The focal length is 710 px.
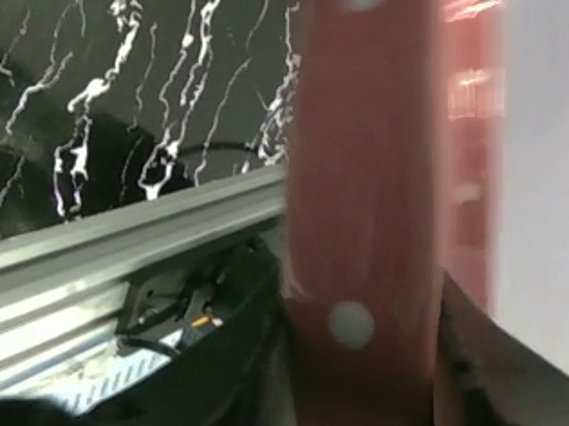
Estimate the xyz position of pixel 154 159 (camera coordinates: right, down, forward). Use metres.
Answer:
(-0.071, -0.030, 0.405)

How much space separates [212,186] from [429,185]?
0.380 metres

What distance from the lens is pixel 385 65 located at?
97 mm

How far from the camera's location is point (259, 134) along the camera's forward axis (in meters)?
0.478

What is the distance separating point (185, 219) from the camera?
0.466m

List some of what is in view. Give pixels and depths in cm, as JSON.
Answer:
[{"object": "plate", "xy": [376, 175], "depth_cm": 9.8}]

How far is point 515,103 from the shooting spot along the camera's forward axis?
686mm

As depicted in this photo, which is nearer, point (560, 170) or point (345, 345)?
point (345, 345)

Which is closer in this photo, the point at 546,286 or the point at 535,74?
the point at 535,74

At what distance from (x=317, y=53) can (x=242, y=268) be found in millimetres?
428

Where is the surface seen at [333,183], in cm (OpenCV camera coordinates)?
(0.7, -0.4, 10.1)

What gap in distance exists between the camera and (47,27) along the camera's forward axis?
0.299 m

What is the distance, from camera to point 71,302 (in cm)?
42.2

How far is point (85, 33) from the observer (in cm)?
31.5

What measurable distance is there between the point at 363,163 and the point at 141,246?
0.361 m

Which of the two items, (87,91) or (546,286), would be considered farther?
(546,286)

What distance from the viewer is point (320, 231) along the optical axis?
10.3cm

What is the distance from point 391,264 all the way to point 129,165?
0.309 metres
